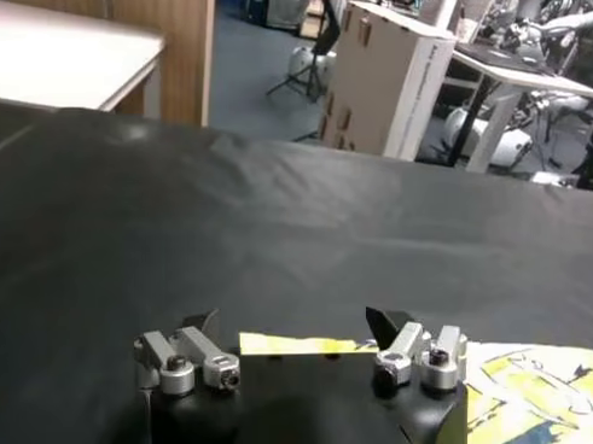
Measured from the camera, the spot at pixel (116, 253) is 29.9cm away.
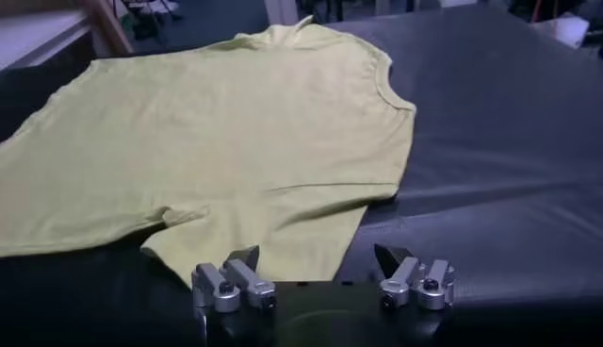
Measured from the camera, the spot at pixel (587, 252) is 22.3cm away.
